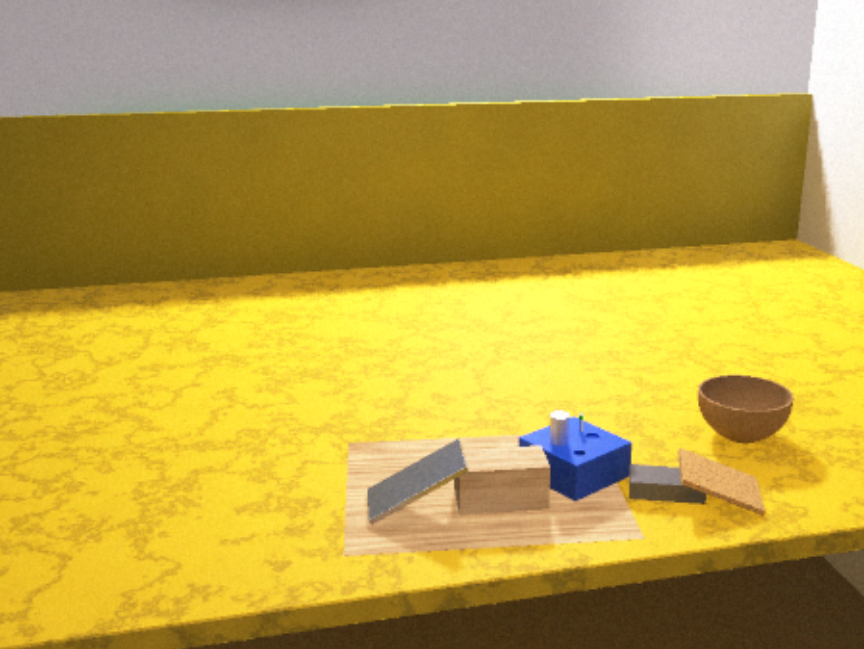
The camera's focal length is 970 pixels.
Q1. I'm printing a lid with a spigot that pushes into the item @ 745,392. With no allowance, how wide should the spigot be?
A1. Roughly 11.2 cm.

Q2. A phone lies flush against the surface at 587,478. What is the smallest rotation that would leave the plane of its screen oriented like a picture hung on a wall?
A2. Roughly 0°.

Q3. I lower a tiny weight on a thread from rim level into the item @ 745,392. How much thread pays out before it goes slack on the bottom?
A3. Roughly 5.8 cm.

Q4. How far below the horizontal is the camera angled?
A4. Roughly 19°.

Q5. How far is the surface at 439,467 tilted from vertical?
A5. Roughly 62°.

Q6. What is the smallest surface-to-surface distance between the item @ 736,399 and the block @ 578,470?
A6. Roughly 13.8 cm.

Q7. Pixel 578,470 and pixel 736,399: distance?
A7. Roughly 32.2 cm.

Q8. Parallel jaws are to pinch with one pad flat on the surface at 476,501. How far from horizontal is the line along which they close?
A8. Roughly 0°.

